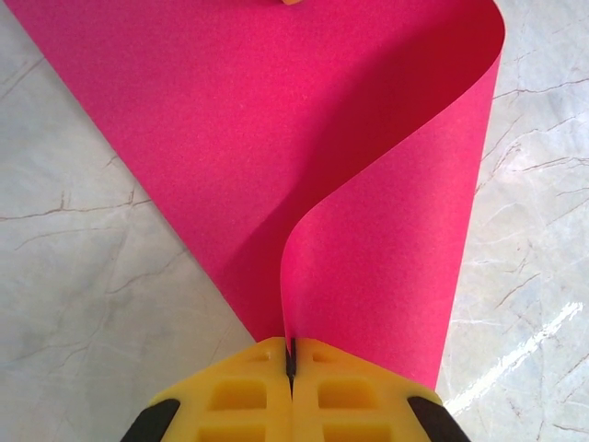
Query: Measure how far the surface at (493,219) and the surface at (112,31) are from each other.
[a] 5.4 centimeters [b] 11.4 centimeters [c] 2.6 centimeters
Result: [b]
Query: At what distance from the camera does the surface at (112,31) appear?
[a] 4.8 centimeters [b] 7.9 centimeters
Result: [b]
Query: Which would the camera see as farther away: the surface at (360,387) or the surface at (383,40)?
[a] the surface at (360,387) [b] the surface at (383,40)
Result: [b]
Query: Estimate how far from the lens the surface at (298,161) is.
[a] 16.9 centimeters [b] 9.2 centimeters
Result: [b]
Query: Which has the larger distance to the camera, the surface at (17,330) or the surface at (493,219)?
[a] the surface at (17,330) [b] the surface at (493,219)
Result: [b]
Query: Report the depth value at the surface at (527,28).
[a] 10.9 centimeters [b] 20.2 centimeters [c] 5.8 centimeters [d] 37.8 centimeters
Result: [a]
